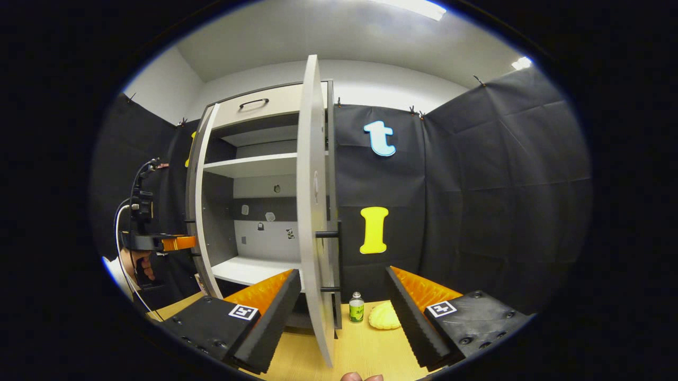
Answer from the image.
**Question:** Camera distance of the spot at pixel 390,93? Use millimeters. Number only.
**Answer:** 1264

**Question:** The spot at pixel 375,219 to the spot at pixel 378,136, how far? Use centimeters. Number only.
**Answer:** 66.3

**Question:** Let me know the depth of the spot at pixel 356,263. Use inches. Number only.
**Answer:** 41.2

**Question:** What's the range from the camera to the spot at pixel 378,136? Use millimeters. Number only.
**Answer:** 1143

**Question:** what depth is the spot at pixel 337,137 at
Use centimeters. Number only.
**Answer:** 111.0

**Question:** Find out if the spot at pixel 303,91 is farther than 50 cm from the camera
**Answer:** no

